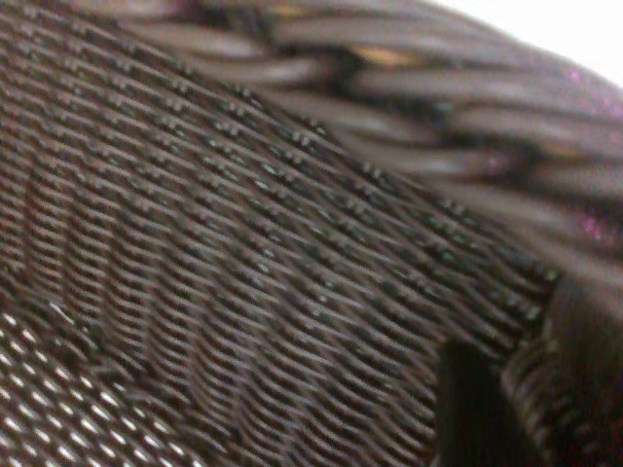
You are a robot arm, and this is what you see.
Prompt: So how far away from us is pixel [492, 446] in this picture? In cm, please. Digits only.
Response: 8.7

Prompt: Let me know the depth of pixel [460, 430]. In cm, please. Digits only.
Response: 9.2

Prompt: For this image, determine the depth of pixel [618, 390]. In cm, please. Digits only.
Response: 12.5

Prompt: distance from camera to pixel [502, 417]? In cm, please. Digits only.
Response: 9.6

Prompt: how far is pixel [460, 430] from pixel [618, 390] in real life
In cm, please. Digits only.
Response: 5.2

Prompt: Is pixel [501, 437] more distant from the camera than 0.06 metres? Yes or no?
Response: yes

